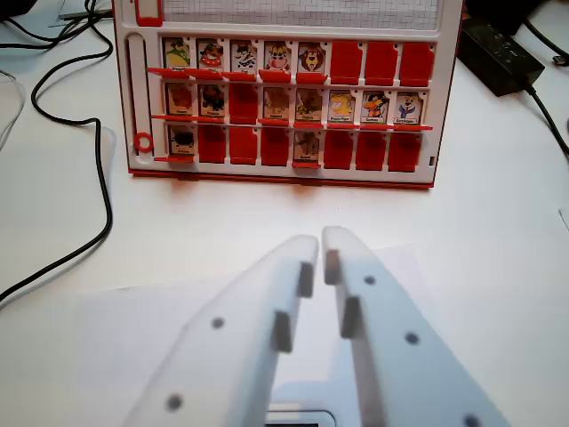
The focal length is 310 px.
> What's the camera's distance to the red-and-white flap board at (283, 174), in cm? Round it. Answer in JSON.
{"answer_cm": 31}
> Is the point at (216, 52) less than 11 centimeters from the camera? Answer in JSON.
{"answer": false}
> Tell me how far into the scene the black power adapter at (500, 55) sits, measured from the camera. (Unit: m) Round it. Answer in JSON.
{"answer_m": 0.37}
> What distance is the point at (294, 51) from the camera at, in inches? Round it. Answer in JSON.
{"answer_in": 11}
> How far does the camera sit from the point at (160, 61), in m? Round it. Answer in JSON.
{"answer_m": 0.28}
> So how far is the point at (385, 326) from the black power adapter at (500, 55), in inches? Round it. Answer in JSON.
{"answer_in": 17}
